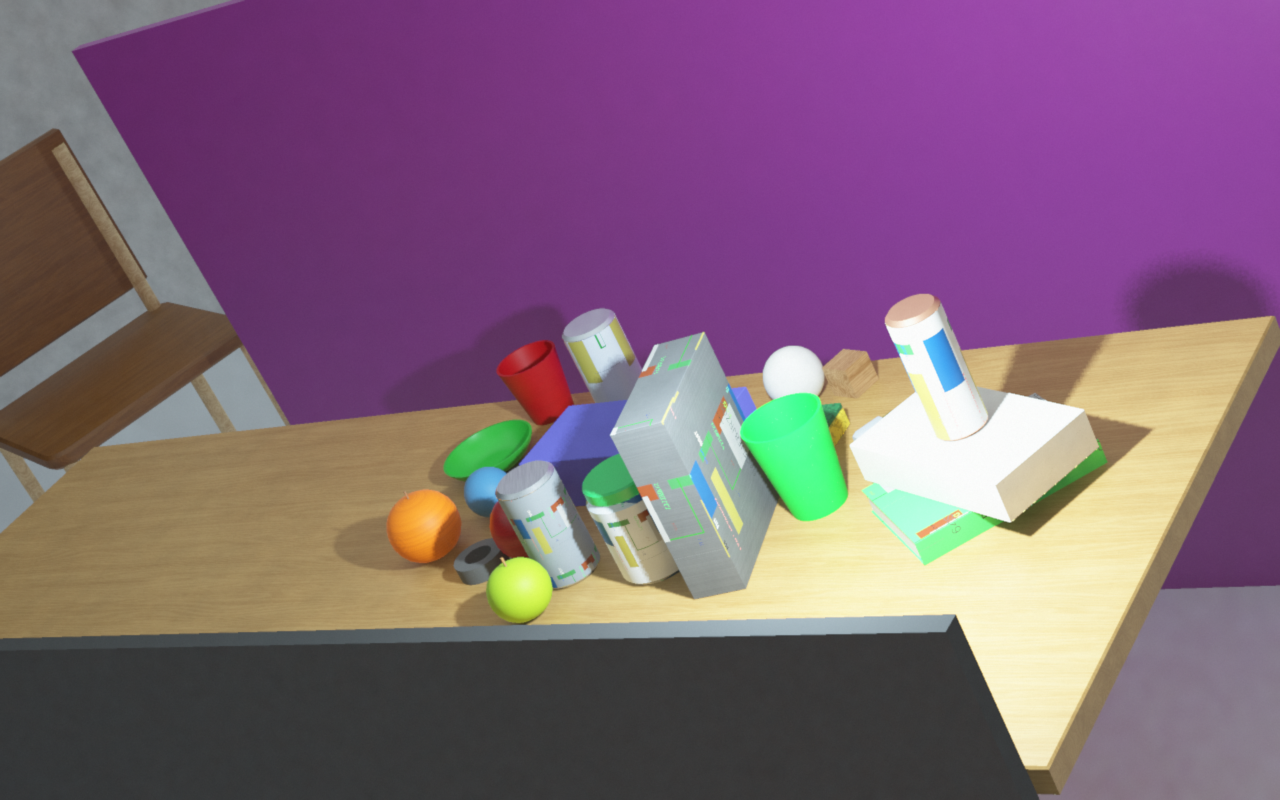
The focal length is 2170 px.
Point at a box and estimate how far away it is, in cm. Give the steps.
Pixel: (696, 466)
Opposite edges: (647, 362), (749, 576)
Apparent size = √((749 − 647)² + (576 − 362)²) = 237 px
Real size ≈ 22.9 cm
Distance from the camera = focal length × real size ÷ apparent size = 2170 × 22.9 ÷ 237 = 209.7 cm
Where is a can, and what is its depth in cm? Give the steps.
Pixel: (548, 523)
Opposite edges: (516, 467), (579, 582)
Apparent size = √((579 − 516)² + (582 − 467)²) = 131 px
Real size ≈ 13.4 cm
Distance from the camera = focal length × real size ÷ apparent size = 2170 × 13.4 ÷ 131 = 222.0 cm
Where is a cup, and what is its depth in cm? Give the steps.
Pixel: (537, 381)
Opposite edges: (517, 399), (561, 366)
Apparent size = √((561 − 517)² + (399 − 366)²) = 55 px
Real size ≈ 6.5 cm
Distance from the camera = focal length × real size ÷ apparent size = 2170 × 6.5 ÷ 55 = 256.5 cm
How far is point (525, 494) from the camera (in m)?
2.17
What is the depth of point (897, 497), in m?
2.05
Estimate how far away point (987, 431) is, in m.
1.99
